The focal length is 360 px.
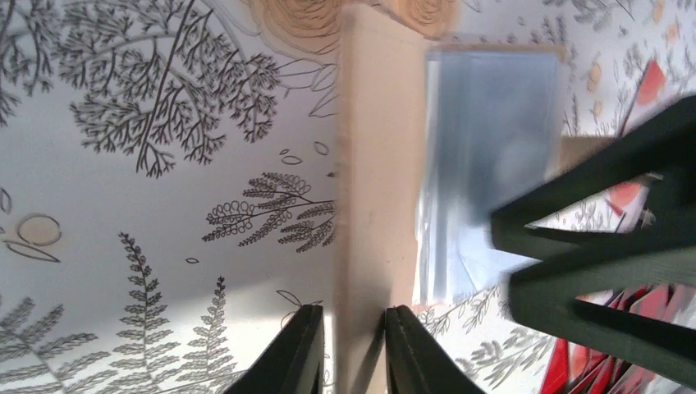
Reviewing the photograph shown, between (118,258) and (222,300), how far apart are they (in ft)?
0.099

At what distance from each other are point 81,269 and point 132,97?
0.043 metres

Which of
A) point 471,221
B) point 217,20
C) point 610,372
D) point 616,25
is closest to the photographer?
point 217,20

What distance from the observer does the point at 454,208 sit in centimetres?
14.0

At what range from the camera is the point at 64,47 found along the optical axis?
7.3 centimetres

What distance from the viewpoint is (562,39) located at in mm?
161

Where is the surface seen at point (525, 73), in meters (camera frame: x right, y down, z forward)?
(0.074, -0.051, 0.147)

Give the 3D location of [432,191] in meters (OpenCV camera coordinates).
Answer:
(0.031, -0.002, 0.134)

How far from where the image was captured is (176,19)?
8.2 centimetres

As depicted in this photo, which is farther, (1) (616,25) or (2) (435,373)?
(1) (616,25)

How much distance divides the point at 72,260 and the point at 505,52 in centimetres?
15.7

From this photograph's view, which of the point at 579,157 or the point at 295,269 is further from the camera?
the point at 579,157

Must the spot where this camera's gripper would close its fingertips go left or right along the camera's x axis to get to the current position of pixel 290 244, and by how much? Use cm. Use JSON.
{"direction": "left", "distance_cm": 2.0}

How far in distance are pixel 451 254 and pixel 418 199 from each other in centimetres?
3.0

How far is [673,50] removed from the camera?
221 mm

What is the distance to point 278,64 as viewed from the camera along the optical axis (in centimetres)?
9.7

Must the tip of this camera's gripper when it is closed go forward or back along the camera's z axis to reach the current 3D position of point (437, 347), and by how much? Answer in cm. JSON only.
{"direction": "back", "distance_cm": 2.8}

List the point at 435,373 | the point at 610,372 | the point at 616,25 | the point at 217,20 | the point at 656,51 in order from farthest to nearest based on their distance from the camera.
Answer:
1. the point at 610,372
2. the point at 656,51
3. the point at 616,25
4. the point at 217,20
5. the point at 435,373

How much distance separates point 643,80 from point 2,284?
11.67 inches

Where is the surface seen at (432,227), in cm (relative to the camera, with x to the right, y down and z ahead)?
(3.2, 1.2, 13.8)

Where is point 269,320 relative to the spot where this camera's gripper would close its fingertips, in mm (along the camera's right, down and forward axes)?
(-28, 6, 19)

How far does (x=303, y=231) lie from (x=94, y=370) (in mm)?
65

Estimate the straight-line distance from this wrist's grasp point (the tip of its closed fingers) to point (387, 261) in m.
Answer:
0.033

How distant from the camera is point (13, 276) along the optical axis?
7.8 centimetres

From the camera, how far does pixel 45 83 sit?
73 millimetres

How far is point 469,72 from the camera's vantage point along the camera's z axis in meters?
0.131

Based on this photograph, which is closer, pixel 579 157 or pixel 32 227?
pixel 32 227
